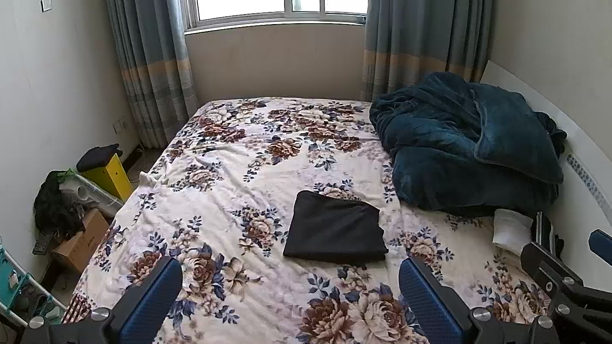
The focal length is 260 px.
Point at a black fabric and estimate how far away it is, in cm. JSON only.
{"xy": [328, 229], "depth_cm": 83.9}
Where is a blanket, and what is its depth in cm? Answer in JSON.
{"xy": [469, 147], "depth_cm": 82.9}
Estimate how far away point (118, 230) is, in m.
0.834
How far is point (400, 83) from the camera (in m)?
1.675
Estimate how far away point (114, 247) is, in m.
0.777
